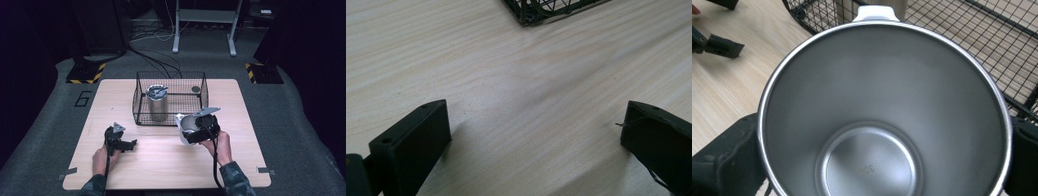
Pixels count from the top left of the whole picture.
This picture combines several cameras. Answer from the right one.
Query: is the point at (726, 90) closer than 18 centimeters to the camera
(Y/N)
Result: N.
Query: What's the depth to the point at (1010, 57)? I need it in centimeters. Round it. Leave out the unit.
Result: 31
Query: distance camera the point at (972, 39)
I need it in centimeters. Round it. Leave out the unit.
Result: 32
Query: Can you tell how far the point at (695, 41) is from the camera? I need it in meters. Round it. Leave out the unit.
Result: 0.26
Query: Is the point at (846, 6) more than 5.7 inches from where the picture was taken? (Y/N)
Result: Y.
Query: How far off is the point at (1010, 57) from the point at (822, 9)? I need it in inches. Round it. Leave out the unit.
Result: 10
